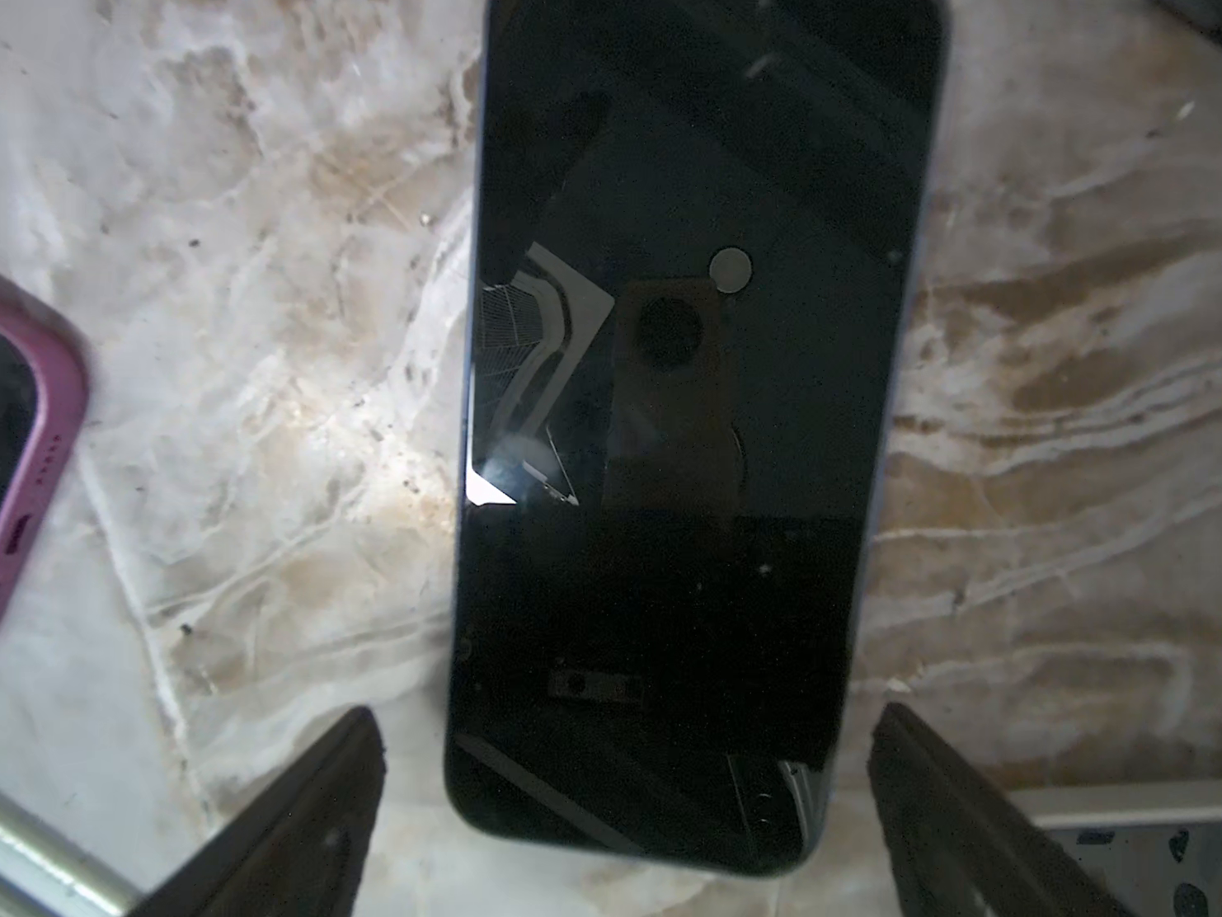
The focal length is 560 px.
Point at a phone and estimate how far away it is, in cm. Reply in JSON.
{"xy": [709, 84], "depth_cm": 8.7}
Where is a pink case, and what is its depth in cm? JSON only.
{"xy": [0, 565], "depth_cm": 10.8}
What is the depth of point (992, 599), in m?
0.102
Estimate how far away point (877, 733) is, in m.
0.093
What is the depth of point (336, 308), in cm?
10.3
